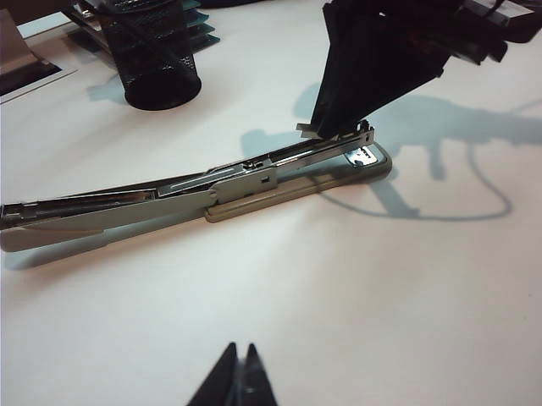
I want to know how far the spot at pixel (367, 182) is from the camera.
roughly 312 millimetres

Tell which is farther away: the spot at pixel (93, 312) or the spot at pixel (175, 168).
the spot at pixel (175, 168)

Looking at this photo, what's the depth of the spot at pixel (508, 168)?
roughly 314 millimetres

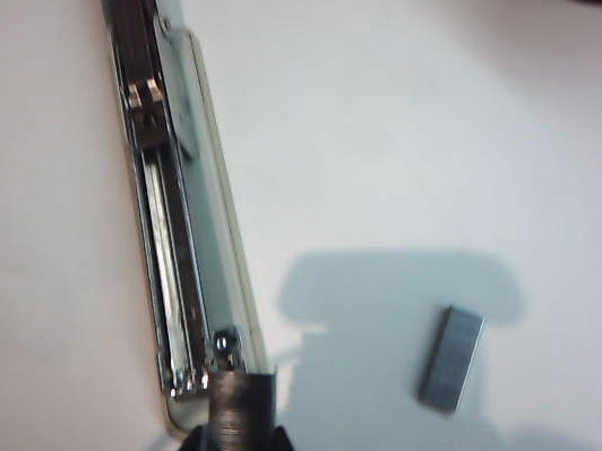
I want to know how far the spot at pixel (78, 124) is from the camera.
roughly 213 millimetres

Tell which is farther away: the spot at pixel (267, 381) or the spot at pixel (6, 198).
the spot at pixel (6, 198)

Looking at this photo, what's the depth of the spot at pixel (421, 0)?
roughly 214 millimetres

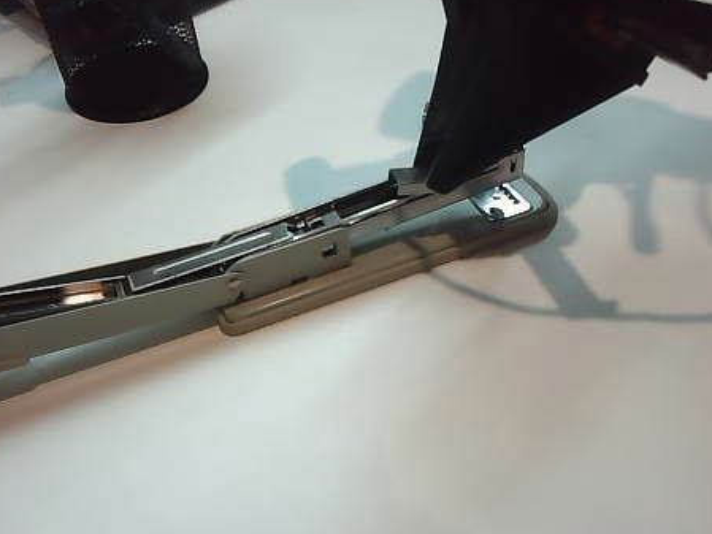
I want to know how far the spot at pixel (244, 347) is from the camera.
roughly 284 millimetres

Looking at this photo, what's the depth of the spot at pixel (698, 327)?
roughly 280 millimetres

